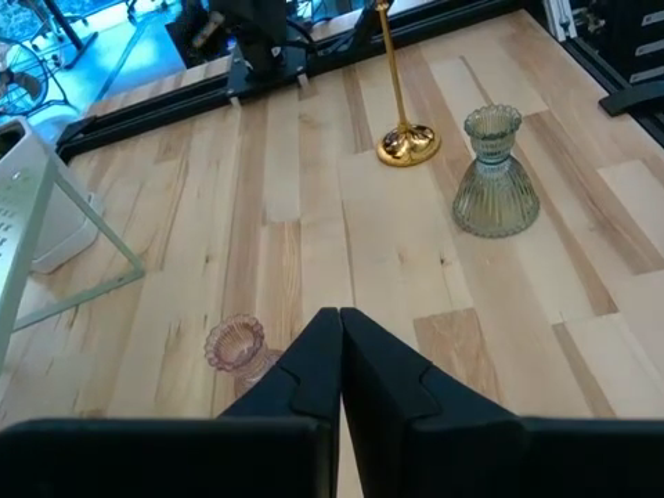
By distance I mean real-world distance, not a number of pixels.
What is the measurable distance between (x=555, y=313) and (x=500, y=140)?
0.134m

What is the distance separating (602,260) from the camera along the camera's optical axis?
0.355 metres

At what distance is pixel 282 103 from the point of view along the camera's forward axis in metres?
0.676

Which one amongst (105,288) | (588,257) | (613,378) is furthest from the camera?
(105,288)

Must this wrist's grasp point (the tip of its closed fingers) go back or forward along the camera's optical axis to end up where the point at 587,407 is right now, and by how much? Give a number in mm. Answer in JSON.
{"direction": "forward", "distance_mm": 179}

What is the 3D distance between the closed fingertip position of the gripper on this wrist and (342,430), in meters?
0.235

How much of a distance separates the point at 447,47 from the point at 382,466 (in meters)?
0.674

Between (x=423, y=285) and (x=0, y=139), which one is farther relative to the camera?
(x=0, y=139)

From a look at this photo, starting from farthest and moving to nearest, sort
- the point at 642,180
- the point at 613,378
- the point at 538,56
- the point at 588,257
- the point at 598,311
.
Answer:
the point at 538,56 > the point at 642,180 > the point at 588,257 > the point at 598,311 > the point at 613,378

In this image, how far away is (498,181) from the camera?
38.0 cm

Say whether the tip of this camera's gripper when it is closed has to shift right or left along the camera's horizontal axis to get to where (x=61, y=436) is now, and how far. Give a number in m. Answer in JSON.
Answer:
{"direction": "left", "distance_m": 0.023}

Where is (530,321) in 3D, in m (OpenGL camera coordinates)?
(0.144, -0.053, -0.336)

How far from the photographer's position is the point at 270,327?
39.6 centimetres

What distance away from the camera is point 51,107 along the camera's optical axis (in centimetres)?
358.6

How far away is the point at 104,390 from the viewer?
396mm

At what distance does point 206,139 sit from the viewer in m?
0.667

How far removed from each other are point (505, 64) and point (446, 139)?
0.157m

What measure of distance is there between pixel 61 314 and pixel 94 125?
0.447 metres

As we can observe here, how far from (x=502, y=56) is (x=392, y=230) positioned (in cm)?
32.0

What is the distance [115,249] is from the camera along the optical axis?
53.8 centimetres

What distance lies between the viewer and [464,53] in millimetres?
620

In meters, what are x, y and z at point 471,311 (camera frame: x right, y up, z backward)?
(0.107, -0.049, -0.355)

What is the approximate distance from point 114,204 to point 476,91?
1.649ft

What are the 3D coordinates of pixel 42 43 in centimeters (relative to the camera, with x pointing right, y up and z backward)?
(-261.2, 185.4, -384.4)

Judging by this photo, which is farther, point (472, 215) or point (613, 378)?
point (472, 215)

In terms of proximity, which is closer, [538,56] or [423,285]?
[423,285]

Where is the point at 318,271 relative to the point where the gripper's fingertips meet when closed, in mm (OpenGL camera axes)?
(-15, -1, -316)
